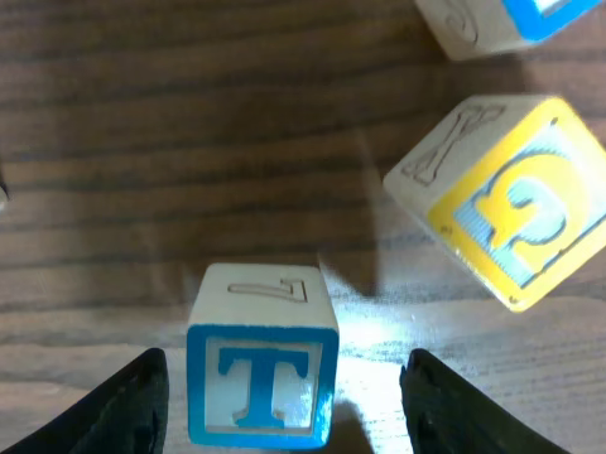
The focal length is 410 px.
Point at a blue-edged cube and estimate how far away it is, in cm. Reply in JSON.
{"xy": [263, 325], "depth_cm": 7.8}
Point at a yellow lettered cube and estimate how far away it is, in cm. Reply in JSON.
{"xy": [510, 183], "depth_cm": 7.2}
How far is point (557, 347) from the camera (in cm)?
11.8
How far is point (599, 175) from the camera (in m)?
0.072
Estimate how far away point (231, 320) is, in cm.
7.9
